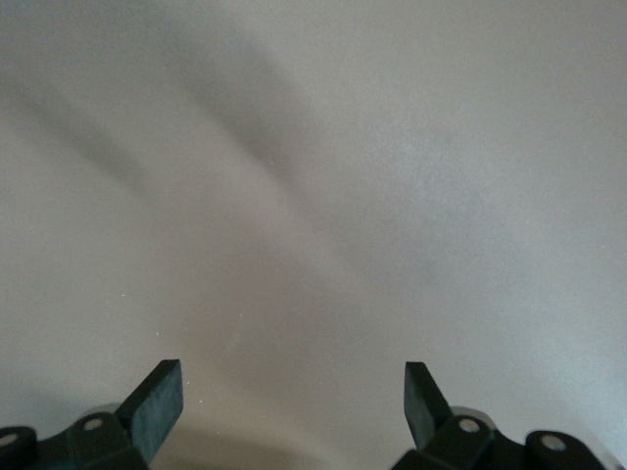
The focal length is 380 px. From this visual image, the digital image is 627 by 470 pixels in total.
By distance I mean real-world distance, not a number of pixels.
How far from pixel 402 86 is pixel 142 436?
0.213 metres

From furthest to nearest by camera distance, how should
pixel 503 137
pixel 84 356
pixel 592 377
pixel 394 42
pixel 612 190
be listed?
pixel 592 377 → pixel 84 356 → pixel 612 190 → pixel 503 137 → pixel 394 42

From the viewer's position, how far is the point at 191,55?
20.8 centimetres

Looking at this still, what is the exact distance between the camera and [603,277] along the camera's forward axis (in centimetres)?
30.4

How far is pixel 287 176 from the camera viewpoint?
0.804 ft

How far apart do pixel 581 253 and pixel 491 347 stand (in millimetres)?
107

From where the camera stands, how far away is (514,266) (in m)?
0.292

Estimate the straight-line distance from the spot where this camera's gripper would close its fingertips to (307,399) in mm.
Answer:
201

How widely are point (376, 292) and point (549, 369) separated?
0.198m

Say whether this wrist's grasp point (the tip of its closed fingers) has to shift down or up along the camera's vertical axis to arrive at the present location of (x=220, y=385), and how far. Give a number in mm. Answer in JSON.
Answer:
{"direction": "down", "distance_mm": 65}

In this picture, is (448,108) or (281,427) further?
(281,427)

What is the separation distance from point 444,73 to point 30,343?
35.5 centimetres

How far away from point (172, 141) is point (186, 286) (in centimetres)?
10.7

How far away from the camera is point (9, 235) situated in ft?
0.820

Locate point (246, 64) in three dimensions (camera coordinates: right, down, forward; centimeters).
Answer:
(-3.9, -9.8, 21.2)

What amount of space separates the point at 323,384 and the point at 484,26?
0.962ft

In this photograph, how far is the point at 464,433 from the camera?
10.1 centimetres

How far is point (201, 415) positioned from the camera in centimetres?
34.8

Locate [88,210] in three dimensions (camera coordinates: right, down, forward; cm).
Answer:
(-14.9, -1.9, 24.6)

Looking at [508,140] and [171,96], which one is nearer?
[171,96]

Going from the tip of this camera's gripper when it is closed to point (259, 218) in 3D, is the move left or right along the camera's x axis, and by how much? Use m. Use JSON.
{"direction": "left", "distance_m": 0.029}

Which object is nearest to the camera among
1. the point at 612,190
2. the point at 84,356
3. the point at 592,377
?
the point at 612,190

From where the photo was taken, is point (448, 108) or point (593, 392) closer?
point (448, 108)

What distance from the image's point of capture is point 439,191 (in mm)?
257

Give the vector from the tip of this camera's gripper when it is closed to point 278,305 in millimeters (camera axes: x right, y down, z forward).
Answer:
(-19, -12, 129)

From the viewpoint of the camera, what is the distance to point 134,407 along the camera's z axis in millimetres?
116

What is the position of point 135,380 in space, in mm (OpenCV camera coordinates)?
(-154, 120, 320)
